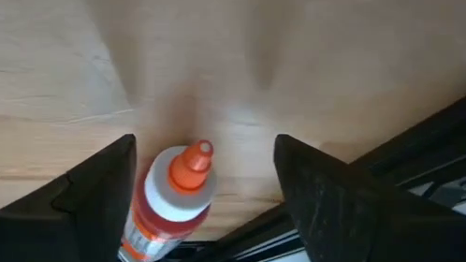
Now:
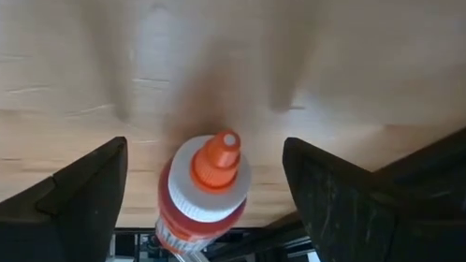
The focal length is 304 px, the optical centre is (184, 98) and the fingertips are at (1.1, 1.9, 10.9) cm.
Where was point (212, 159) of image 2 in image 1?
[188, 163]
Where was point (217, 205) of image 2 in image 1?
[188, 205]
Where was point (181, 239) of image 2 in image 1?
[150, 239]
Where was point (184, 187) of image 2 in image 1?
[161, 188]
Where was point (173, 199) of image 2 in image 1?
[149, 200]
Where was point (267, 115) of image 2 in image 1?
[231, 130]
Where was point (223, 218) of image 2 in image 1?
[191, 218]
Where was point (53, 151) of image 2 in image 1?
[32, 158]
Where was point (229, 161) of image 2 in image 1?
[203, 165]
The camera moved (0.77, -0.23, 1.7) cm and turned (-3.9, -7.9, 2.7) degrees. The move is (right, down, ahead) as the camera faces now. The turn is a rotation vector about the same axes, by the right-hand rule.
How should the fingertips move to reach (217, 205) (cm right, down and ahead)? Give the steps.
In image 1: (188, 205)
Lens distortion: small
Without the rotation = (188, 205) rotated by (3.9, 7.9, -2.7) degrees = (234, 182)
Parallax in y = 182 - 205 = -23 px
Pixels from centre = 182 - 98 = 84 px
Depth = (focal length × move down - pixels from centre × move ahead) / parallax = (304 × (-0.23) - 84 × 1.7) / (-23) = (-69.92 - 142.8) / (-23) = -212.72 / (-23) = 9.2 cm
Right of the camera = (x - centre x) × depth / focal length = (217 - 184) × 9.2 / 304 = 1.0 cm
Down from the camera = (y - centre y) × depth / focal length = (205 - 98) × 9.2 / 304 = 3.2 cm
Offset = (right, down, depth) - fingertips = (1.0, 3.2, 9.2) - (1.1, 1.9, 10.9) = (-0.1, 1.3, -1.7) cm
Is that point where the fingertips would close? yes
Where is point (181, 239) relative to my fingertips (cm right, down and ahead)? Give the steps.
In image 1: (150, 239)
Lens distortion: small
Without the rotation = (150, 239) rotated by (3.9, 7.9, -2.7) degrees = (198, 214)
Parallax in y = 214 - 239 = -25 px
Pixels from centre = 214 - 98 = 116 px
Depth = (focal length × move down - pixels from centre × move ahead) / parallax = (304 × (-0.23) - 116 × 1.7) / (-25) = (-69.92 - 197.2) / (-25) = -267.12 / (-25) = 10.7 cm
Right of the camera = (x - centre x) × depth / focal length = (181 - 184) × 10.7 / 304 = -0.1 cm
Down from the camera = (y - centre y) × depth / focal length = (239 - 98) × 10.7 / 304 = 5.0 cm
Offset = (right, down, depth) - fingertips = (-0.1, 5.0, 10.7) - (1.1, 1.9, 10.9) = (-1.2, 3.1, -0.2) cm
Is that point where the fingertips would close? no
